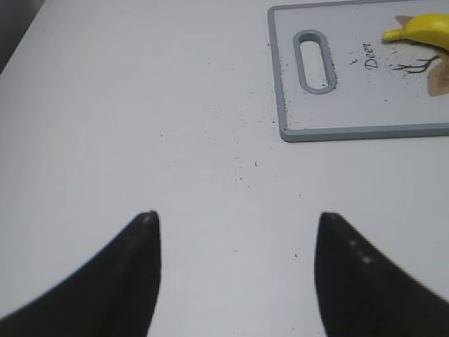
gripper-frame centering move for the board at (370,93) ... right 146 millimetres, down 50 millimetres
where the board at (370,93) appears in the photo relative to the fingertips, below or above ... above
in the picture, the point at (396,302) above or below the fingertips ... below
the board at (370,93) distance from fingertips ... 374 millimetres
